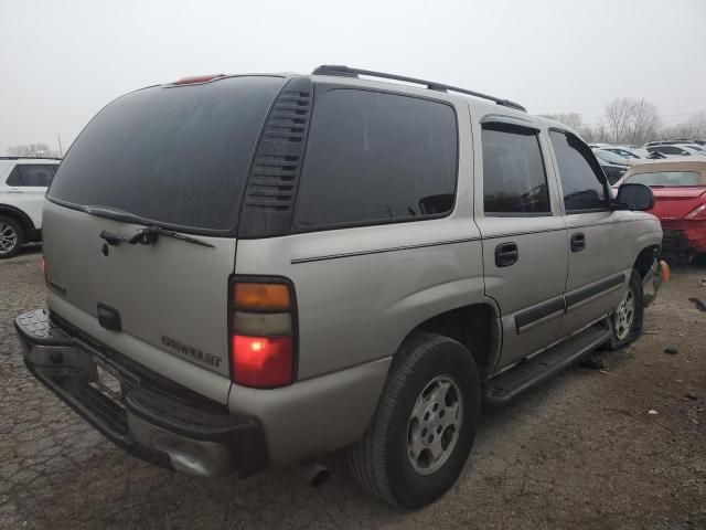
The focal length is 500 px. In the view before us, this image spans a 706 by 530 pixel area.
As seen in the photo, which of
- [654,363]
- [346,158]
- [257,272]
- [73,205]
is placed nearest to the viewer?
[257,272]

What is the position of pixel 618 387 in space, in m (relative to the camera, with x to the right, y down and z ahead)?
(1.97, 0.90, 3.68)

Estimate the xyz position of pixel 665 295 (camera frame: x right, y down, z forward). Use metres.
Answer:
(3.94, 0.38, 6.25)

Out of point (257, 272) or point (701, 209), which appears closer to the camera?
point (257, 272)

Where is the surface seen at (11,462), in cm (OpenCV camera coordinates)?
(-179, 103, 260)

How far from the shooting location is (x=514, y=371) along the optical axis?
304 centimetres

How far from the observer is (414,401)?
2092 millimetres

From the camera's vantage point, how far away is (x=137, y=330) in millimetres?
1999

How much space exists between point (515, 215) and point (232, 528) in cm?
206

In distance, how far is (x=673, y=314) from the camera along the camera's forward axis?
18.0ft

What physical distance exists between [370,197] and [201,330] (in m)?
0.81

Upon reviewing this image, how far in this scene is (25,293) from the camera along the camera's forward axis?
5.95 meters

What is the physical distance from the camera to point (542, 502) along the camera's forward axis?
2359 mm

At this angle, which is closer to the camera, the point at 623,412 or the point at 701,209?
the point at 623,412

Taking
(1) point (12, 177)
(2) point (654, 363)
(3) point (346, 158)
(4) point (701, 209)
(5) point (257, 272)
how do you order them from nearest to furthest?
(5) point (257, 272) → (3) point (346, 158) → (2) point (654, 363) → (4) point (701, 209) → (1) point (12, 177)

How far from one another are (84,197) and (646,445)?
331 cm

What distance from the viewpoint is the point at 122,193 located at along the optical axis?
82.4 inches

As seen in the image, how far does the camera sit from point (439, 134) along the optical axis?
234cm

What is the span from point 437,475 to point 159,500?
130 centimetres

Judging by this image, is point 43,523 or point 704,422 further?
point 704,422

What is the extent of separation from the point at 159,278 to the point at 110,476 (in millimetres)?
1298

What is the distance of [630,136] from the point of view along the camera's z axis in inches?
2264

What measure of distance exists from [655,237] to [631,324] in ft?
2.63
